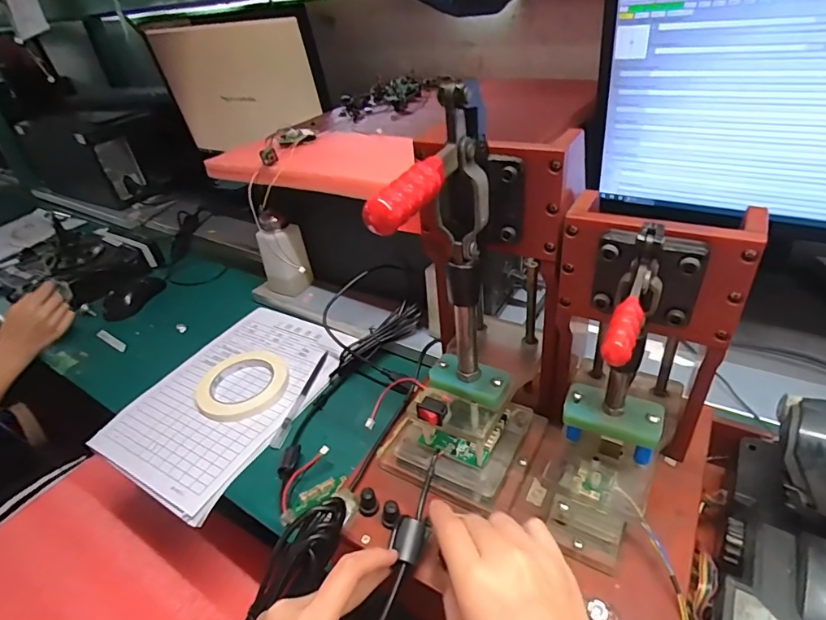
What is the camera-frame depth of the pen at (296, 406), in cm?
59.0
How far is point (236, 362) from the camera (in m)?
0.600
